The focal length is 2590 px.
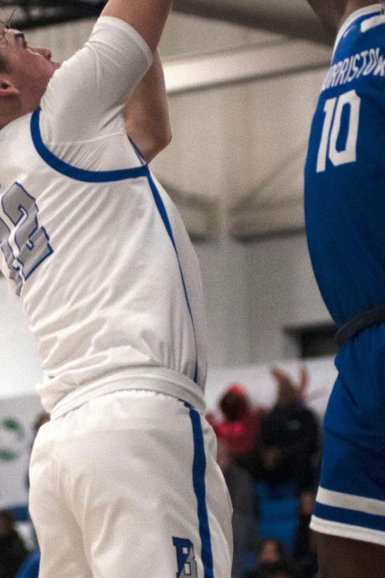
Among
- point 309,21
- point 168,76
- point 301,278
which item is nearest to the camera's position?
point 309,21

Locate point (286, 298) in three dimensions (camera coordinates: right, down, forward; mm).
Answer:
(1195, 118, 32996)

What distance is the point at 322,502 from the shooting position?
5864mm

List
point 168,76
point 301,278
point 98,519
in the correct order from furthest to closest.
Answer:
point 301,278, point 168,76, point 98,519

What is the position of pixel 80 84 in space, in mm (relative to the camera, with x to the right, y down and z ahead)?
(-252, -462, 5850)

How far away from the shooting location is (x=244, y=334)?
1317 inches

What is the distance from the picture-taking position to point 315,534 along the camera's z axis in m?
5.96

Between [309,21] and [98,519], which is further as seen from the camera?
[309,21]

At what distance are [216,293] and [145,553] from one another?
2796cm

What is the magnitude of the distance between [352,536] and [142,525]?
1.90 ft

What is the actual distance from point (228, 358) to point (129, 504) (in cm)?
2783

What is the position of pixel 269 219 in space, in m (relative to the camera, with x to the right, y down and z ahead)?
(0.99, -0.89, 33.14)

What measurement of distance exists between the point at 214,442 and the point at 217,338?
90.6 feet

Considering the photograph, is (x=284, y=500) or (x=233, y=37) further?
(x=233, y=37)

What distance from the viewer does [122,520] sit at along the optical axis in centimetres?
545

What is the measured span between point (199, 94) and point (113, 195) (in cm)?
2880

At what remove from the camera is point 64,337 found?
5.85 m

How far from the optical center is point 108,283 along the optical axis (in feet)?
19.0

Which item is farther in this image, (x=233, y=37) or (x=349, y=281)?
(x=233, y=37)

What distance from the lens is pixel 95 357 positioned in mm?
5732

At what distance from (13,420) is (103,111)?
20.1 m

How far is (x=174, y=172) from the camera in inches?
1344

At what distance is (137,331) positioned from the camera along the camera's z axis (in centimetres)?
569
